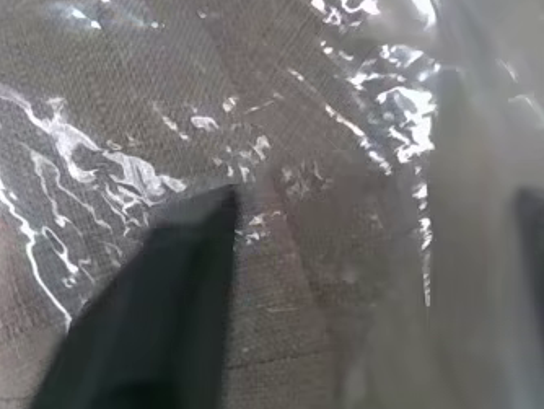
In the real scene, the point at column 266, row 59 and the point at column 209, row 197 are separated by three centimetres, point to point.
Of the point at column 307, row 303 and the point at column 183, row 328, the one in front from the camera's view is the point at column 183, row 328.
From the lens, the point at column 209, row 197 is about ten centimetres away.
The point at column 390, row 284 has a depth from the camera of eleven centimetres.
Looking through the camera, the point at column 243, row 238 is about eleven centimetres away.
In this image, the depth of the point at column 179, row 39 is roughly twelve centimetres.
The z-distance from the camera to the point at column 266, row 59 is twelve centimetres.
